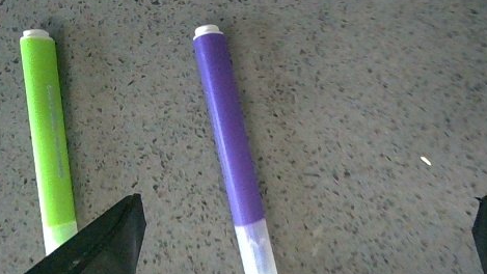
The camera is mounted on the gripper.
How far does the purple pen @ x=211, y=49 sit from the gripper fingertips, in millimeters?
114 millimeters

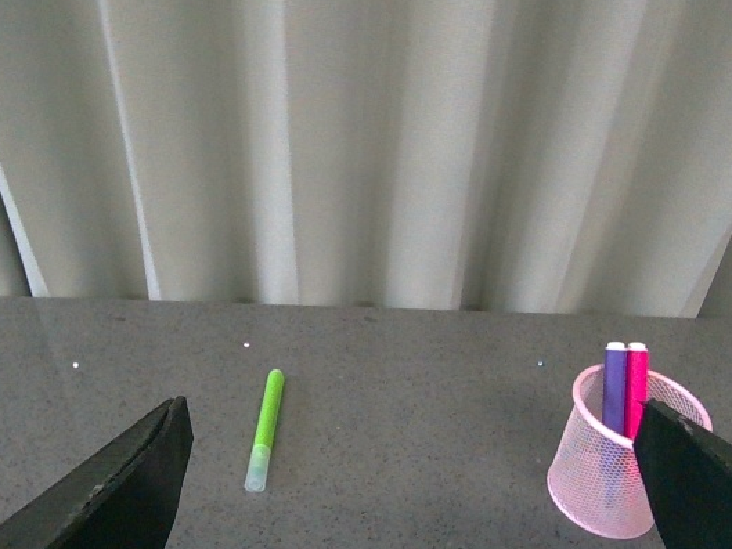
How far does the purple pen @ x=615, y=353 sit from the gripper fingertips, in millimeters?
332 millimeters

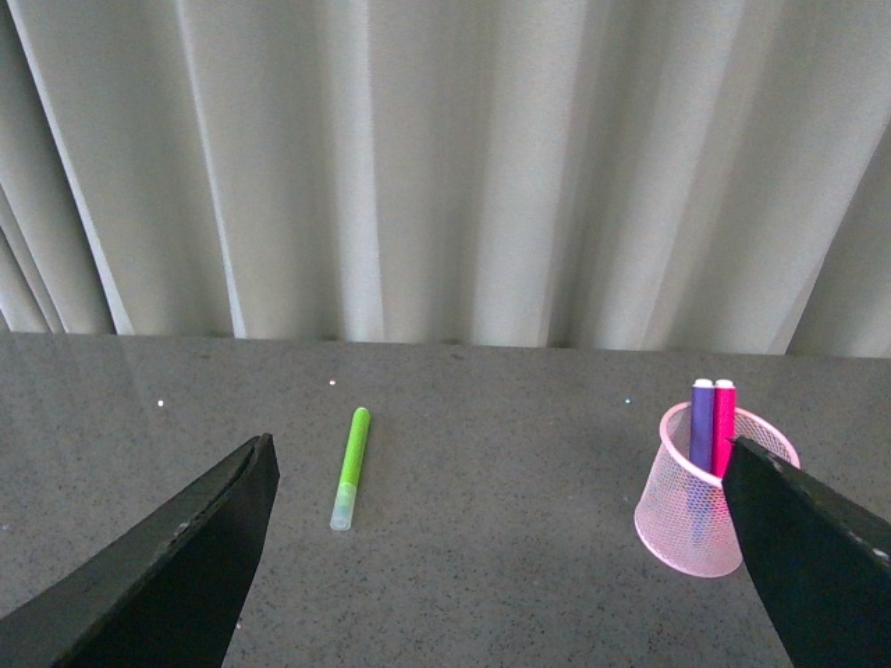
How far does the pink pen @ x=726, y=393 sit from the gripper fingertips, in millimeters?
326 millimeters

